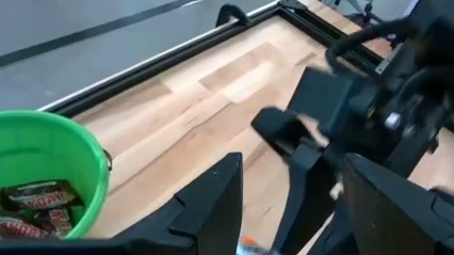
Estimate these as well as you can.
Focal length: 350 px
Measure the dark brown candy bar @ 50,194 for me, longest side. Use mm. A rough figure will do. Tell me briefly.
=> 79 millimeters or so.
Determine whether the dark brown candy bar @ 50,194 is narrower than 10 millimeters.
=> No
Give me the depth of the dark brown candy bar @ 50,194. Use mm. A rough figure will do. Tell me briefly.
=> Approximately 383 millimeters.
